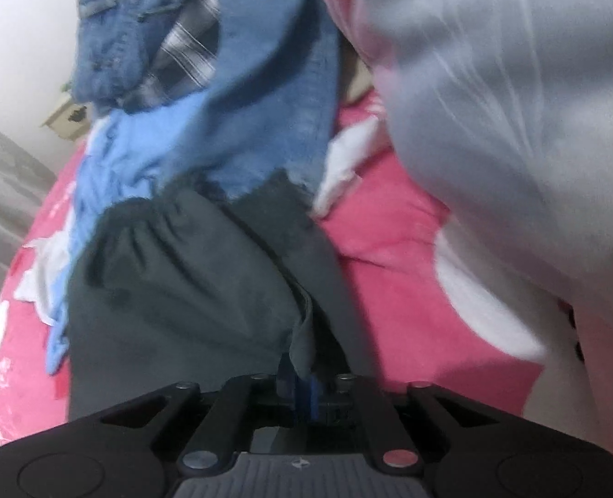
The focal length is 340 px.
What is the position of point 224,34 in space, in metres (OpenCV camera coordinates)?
(-0.065, -0.177, 0.235)

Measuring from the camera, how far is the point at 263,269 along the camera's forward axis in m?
0.150

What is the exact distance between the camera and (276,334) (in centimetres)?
13.5

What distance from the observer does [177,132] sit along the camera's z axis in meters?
0.239

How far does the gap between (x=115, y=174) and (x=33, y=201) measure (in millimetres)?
1217

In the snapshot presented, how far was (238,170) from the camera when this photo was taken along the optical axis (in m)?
0.226

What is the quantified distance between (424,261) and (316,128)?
116mm

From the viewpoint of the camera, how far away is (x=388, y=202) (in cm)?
18.8

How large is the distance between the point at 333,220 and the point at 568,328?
0.139 metres

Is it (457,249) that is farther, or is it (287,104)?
(287,104)

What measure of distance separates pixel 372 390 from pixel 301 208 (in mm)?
131

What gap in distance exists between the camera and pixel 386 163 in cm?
20.1

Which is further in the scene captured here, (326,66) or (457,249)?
(326,66)

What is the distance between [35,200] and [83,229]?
1.189 m

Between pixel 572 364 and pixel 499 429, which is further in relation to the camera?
pixel 572 364

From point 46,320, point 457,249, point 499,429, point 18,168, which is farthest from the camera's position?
point 18,168

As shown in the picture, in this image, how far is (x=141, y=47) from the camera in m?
0.242

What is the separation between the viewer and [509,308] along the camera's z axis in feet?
0.443

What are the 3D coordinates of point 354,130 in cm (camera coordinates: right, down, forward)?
(3.1, -7.7, 21.2)

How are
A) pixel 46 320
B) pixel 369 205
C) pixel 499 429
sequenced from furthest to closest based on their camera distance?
pixel 46 320 > pixel 369 205 > pixel 499 429

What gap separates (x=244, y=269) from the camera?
0.509 ft

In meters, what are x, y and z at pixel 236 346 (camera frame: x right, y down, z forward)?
(-0.031, 0.043, 0.146)
